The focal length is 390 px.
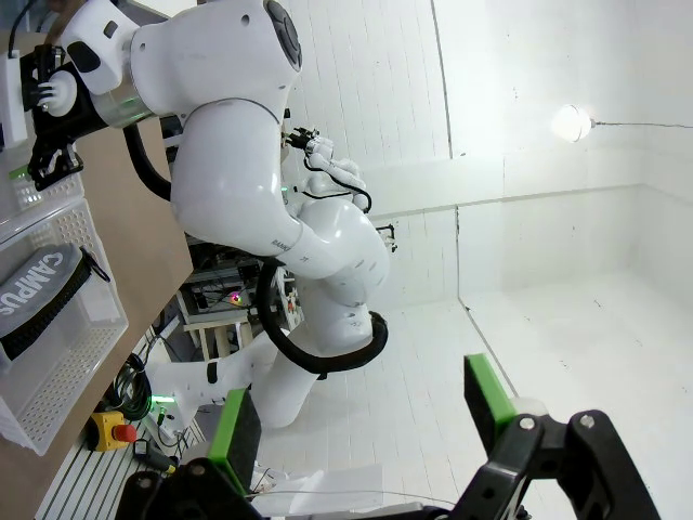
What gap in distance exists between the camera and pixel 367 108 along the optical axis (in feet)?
12.198

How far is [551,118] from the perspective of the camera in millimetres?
3781

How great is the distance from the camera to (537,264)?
4614 mm

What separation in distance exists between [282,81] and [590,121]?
421.4 centimetres

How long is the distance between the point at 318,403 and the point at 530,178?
3360mm

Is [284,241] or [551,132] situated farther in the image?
[551,132]

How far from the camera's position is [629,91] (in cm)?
359.0

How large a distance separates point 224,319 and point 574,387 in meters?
3.137

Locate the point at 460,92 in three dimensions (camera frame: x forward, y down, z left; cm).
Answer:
(365.8, -177.7, -114.9)

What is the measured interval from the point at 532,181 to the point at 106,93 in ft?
14.972

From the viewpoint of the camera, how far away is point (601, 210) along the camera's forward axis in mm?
4308

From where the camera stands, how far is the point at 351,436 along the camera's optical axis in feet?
10.728

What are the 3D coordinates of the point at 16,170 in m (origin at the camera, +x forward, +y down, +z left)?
(0.387, -0.130, 0.453)

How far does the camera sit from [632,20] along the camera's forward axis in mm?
3151

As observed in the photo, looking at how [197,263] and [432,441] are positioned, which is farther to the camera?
[432,441]

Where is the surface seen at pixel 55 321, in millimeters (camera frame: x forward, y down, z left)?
(454, 80, 423)

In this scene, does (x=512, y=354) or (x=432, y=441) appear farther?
(x=512, y=354)

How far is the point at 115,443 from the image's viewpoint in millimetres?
619

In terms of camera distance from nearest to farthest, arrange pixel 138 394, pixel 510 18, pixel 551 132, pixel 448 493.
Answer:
pixel 138 394
pixel 448 493
pixel 510 18
pixel 551 132

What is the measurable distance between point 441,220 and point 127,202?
3911 millimetres

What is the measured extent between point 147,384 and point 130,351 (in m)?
0.223

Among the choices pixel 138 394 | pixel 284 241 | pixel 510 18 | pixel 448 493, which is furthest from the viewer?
pixel 510 18

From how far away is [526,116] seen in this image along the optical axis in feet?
12.382
